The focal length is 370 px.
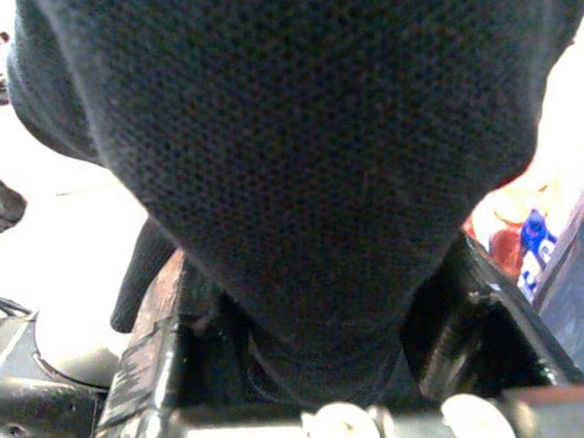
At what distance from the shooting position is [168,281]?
6.5 cm

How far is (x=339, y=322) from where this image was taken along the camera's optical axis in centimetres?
6.0

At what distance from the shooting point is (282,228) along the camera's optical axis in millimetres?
53

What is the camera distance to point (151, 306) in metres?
0.06

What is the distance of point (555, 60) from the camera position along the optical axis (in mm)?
61

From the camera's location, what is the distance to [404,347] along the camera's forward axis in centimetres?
7.2

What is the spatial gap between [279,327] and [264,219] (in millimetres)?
21

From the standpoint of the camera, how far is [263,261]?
0.05 m

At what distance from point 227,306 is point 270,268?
0.01m

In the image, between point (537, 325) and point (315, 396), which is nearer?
point (537, 325)

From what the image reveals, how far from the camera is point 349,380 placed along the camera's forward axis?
79 mm

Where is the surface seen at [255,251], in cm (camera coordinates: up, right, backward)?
(-0.5, -0.5, -5.4)

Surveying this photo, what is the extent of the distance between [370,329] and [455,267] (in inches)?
0.70

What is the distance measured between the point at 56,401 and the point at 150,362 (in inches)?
7.58

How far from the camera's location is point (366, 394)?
8.5 cm

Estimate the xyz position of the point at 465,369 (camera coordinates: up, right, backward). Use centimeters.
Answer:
(-2.6, 3.0, -6.2)

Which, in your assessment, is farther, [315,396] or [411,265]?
[315,396]

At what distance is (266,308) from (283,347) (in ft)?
0.05

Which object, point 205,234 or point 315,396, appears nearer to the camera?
point 205,234

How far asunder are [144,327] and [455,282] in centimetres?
5.2

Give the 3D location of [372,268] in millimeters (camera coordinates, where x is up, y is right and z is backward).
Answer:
(-8, 12, -55)
